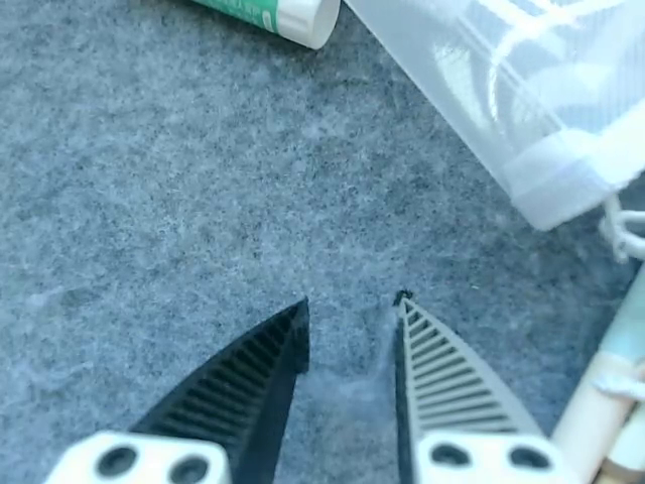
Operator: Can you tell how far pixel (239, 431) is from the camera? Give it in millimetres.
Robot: About 85 mm
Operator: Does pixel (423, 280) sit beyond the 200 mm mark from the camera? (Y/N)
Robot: N
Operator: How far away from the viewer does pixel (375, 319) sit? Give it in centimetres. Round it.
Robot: About 14 cm
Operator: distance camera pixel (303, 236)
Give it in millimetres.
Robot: About 142 mm
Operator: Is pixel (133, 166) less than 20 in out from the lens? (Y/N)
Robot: Y
